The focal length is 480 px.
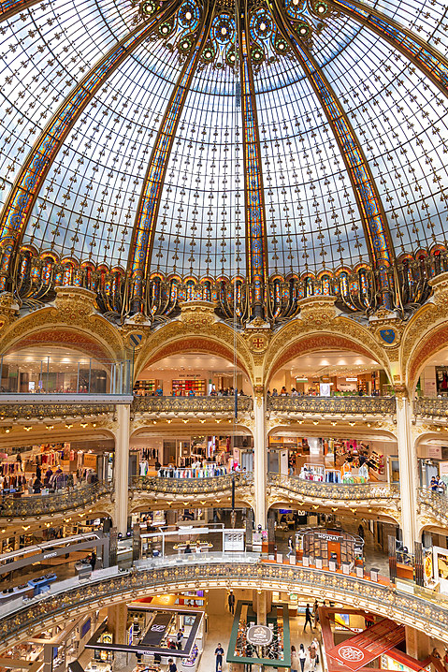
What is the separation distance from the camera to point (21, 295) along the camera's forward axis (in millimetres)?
27639

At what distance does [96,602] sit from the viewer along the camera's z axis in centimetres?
2521

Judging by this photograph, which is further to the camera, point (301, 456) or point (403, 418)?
point (301, 456)

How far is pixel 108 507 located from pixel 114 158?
21971mm

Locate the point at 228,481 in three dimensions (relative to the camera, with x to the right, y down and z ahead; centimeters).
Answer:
(33, 997, 3241)

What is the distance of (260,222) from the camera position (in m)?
32.0

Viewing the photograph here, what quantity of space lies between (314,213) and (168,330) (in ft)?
41.3

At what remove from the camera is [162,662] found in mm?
27167

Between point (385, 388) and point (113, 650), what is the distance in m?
22.8

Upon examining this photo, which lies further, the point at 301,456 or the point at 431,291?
the point at 301,456

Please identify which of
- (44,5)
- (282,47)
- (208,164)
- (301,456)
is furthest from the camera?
(301,456)

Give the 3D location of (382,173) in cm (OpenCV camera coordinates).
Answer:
(940, -963, 2840)

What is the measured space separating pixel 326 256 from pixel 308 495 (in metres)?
15.7

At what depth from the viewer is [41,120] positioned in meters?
25.7

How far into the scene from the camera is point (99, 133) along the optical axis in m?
27.9

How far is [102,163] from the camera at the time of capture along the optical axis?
29030 mm

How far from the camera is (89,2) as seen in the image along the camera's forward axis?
73.9 ft

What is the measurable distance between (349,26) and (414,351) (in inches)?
706

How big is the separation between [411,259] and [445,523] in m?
15.2

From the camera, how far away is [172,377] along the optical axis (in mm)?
38738

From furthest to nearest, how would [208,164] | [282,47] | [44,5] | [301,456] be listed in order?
[301,456], [208,164], [282,47], [44,5]

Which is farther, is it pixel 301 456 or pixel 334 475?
pixel 301 456

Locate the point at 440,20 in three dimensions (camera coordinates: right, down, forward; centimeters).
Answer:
(992, -1441, 2197)
